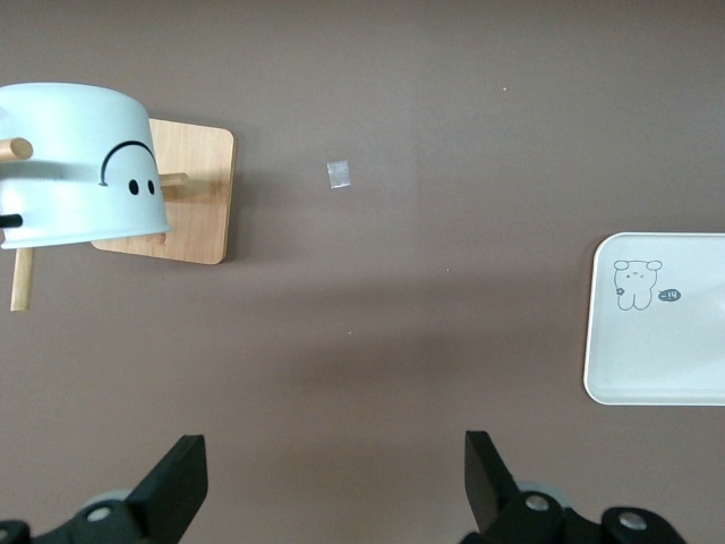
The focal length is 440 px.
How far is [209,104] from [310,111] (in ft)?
0.394

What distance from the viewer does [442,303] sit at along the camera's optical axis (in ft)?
1.797

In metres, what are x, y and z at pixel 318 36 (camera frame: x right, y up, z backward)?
(-0.054, 0.276, -0.501)

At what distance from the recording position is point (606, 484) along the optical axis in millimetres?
583

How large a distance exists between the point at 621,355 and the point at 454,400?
219 millimetres

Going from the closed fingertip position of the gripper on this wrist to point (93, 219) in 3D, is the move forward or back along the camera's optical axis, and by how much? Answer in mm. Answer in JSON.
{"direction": "forward", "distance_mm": 84}

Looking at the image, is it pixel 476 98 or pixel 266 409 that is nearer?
pixel 476 98

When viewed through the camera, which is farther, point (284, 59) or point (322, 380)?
point (322, 380)

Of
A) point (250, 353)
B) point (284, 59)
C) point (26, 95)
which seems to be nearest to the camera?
point (26, 95)

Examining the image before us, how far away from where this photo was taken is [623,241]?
0.533 meters

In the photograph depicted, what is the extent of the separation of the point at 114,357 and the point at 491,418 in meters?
0.491

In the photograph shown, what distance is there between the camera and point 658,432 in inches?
22.54

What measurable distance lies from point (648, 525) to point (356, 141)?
1.581 ft

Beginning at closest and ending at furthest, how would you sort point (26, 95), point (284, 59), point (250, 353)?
point (26, 95)
point (284, 59)
point (250, 353)

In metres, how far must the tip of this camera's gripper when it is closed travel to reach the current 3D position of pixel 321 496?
0.485

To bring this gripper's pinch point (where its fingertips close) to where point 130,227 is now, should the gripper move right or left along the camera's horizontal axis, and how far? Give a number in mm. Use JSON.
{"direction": "left", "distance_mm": 131}

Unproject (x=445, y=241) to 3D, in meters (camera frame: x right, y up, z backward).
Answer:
(0.097, 0.042, -0.536)

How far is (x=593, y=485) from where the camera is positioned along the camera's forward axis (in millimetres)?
583

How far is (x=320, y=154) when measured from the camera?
52.1cm

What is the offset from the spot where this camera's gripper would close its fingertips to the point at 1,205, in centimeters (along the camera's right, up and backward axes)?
(-19.2, 10.2, -7.8)

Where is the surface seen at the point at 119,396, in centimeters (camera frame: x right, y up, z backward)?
(-32.1, -15.5, -56.6)

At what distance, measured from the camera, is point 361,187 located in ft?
1.728

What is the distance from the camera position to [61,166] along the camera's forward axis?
24.1 centimetres

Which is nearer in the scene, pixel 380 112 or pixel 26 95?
pixel 26 95

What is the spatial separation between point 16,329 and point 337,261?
0.418 meters

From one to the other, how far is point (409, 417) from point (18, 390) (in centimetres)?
50.9

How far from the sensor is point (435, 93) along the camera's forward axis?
0.511 m
